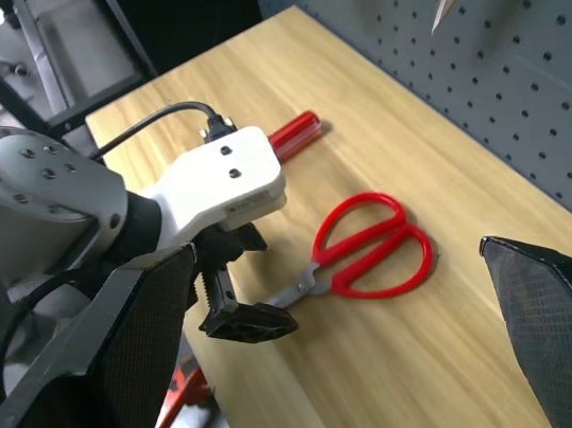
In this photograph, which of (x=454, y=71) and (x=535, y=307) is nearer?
(x=535, y=307)

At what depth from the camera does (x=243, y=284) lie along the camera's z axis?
32.6cm

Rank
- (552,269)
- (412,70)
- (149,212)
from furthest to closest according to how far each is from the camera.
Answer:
1. (412,70)
2. (149,212)
3. (552,269)

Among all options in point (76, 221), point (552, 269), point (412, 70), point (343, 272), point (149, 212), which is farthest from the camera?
point (412, 70)

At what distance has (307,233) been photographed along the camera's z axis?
34.0 cm

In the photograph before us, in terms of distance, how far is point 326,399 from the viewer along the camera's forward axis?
26.7cm

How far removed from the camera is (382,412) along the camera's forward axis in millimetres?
256

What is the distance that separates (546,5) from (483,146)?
136 millimetres

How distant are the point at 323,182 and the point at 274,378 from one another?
0.167 metres

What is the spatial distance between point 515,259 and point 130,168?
15.82 inches

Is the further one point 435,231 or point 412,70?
point 412,70

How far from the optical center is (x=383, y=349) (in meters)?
0.277

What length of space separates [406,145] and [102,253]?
27.0 cm

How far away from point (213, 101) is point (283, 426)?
0.335 m

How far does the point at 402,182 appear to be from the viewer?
34.8cm

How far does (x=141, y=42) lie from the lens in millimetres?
747

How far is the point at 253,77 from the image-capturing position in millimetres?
471

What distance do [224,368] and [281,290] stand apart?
0.067 metres

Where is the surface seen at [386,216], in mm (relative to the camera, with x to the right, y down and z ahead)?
(81, 2, 334)

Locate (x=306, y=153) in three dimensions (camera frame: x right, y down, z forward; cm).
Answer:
(1.9, -5.6, 38.9)

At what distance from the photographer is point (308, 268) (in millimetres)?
316

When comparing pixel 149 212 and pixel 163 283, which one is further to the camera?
pixel 149 212

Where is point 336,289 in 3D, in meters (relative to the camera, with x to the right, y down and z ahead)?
(0.037, 0.055, 0.300)
